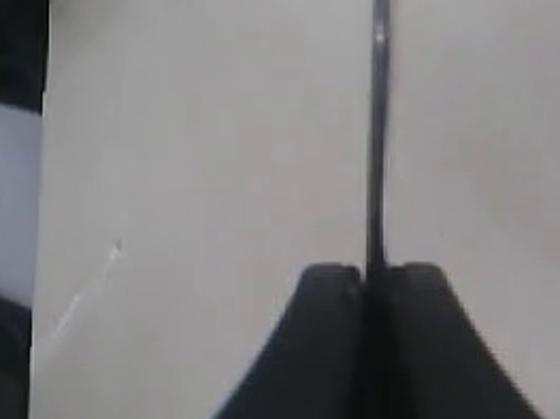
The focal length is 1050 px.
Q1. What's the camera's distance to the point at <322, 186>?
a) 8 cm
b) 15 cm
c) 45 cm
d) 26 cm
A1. c) 45 cm

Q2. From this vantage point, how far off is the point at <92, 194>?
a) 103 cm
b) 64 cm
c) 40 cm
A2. b) 64 cm

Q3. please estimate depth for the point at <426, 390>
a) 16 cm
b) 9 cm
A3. b) 9 cm

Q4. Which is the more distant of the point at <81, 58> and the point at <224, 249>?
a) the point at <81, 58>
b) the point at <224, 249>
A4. a) the point at <81, 58>

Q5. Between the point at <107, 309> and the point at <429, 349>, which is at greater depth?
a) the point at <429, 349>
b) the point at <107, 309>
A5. b) the point at <107, 309>

